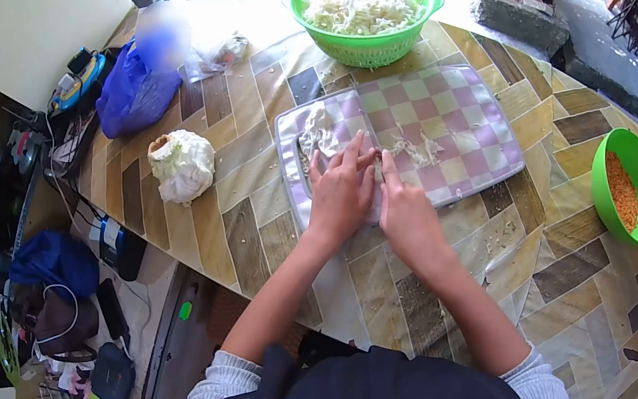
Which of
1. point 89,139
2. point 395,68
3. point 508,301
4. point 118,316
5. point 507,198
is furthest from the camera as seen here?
point 118,316

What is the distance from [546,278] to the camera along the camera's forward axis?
0.338 metres

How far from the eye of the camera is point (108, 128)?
450 mm

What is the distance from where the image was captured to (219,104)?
513mm

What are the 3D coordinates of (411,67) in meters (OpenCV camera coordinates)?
(0.160, -0.231, 0.462)

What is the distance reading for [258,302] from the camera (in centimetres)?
33.7

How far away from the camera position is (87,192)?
532 millimetres

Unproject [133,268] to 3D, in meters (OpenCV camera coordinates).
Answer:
(-0.478, 0.171, 0.644)

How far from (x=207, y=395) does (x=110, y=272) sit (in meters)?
0.647

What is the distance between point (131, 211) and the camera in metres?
0.487

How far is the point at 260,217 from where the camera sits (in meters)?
0.434

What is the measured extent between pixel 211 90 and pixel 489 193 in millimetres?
519

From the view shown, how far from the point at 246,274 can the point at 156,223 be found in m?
0.200

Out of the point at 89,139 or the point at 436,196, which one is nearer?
the point at 436,196

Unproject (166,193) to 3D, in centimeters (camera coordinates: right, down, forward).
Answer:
(-23.8, -1.3, 42.3)

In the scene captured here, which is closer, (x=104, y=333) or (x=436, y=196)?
(x=436, y=196)

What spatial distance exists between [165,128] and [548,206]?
698 millimetres

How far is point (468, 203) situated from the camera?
387mm

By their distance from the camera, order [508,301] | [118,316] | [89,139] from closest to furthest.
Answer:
[508,301]
[89,139]
[118,316]

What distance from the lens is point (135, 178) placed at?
505mm

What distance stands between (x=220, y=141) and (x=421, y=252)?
371 mm

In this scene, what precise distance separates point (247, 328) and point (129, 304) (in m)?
0.542
